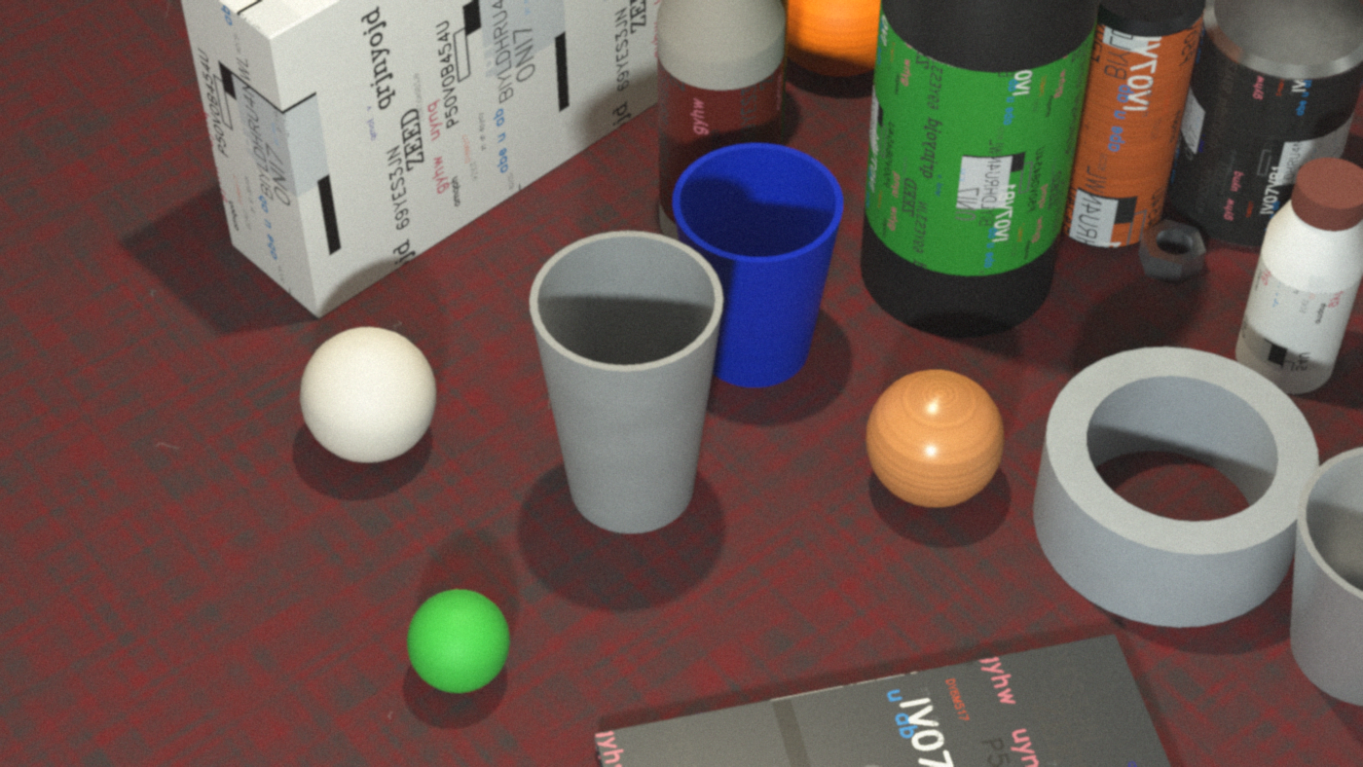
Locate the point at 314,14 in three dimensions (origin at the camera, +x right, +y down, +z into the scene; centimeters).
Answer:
(-14.7, -14.8, 92.9)

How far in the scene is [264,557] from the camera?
953 millimetres

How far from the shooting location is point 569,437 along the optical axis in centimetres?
92.2

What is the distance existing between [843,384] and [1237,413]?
0.557 feet

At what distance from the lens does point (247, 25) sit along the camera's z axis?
0.927 meters

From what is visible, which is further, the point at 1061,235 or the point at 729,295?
the point at 1061,235

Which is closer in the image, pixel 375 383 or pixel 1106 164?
pixel 375 383

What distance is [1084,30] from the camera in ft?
3.025

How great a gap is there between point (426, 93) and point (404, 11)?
0.164 feet

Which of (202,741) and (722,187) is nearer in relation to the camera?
(202,741)

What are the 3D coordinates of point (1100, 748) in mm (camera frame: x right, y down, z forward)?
(159, 138, 878)

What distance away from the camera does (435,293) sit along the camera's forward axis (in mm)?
1051

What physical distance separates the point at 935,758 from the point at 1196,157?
0.328 m

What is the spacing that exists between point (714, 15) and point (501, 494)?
219 millimetres

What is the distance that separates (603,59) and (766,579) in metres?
0.279

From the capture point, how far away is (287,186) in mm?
985

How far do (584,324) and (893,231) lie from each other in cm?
15.2

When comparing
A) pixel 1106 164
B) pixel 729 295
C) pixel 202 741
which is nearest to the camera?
pixel 202 741

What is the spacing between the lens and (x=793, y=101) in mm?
1136

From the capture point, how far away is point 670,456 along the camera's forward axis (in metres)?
0.922

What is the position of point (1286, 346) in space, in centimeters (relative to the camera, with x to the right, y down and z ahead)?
(25.8, -1.6, 98.9)

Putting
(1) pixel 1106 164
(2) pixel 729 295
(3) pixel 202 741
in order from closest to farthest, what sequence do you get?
(3) pixel 202 741 → (2) pixel 729 295 → (1) pixel 1106 164

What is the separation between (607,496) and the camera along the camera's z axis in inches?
37.03
